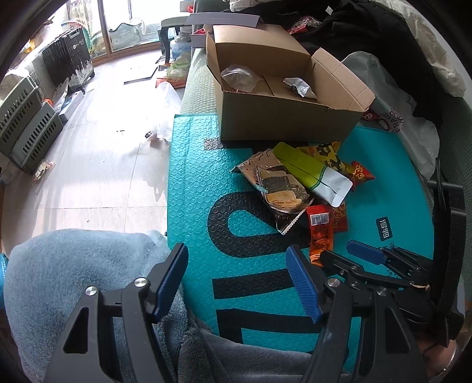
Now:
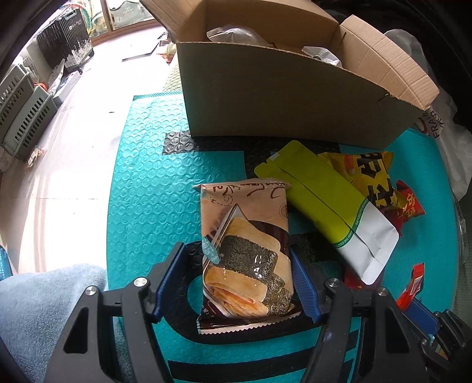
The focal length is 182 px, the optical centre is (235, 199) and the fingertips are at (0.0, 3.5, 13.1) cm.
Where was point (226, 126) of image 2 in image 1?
[241, 134]
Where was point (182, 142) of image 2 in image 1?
[216, 144]
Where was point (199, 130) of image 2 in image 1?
[225, 137]
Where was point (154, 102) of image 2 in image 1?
[191, 120]
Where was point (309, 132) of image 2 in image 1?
[288, 136]
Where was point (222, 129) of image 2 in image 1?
[239, 136]
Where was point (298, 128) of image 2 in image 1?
[281, 134]
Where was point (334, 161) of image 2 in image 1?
[303, 150]
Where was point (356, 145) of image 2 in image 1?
[319, 141]
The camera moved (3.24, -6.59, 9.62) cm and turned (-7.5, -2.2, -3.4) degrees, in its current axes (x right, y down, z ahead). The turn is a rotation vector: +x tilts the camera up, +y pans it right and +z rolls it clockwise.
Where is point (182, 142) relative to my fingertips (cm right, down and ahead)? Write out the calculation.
In image 1: (216, 144)
Lens distortion: small
With the camera's turn undone = (216, 144) rotated by (7.5, 2.2, 3.4) degrees = (226, 116)
Parallax in x = 226 − 182 = 44 px
Pixels from centre = 226 − 235 = -9 px
Depth = (focal length × move right − pixels from centre × move ahead) / parallax = (182 × 3.24 − (-9) × 9.62) / 44 = (589.68 − (-86.58)) / 44 = 676.26 / 44 = 15.4 cm
Right of the camera ≈ -4.8 cm
Down from the camera ≈ -5.2 cm
Offset = (right, down, depth) − fingertips = (-4.8, -5.2, 15.4) − (0.0, 3.5, 13.1) = (-4.8, -8.7, 2.3) cm
Between the fingers? no
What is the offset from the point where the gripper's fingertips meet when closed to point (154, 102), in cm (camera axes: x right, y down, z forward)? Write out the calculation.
In image 1: (191, 120)
Lens distortion: too large to triangulate
Depth by eye ≈ 15.9 cm
Right of the camera ≈ -8.7 cm
Down from the camera ≈ -10.3 cm
Offset = (right, down, depth) − fingertips = (-8.7, -10.3, 15.9) − (0.0, 3.5, 13.1) = (-8.7, -13.8, 2.8) cm
Between the fingers? no
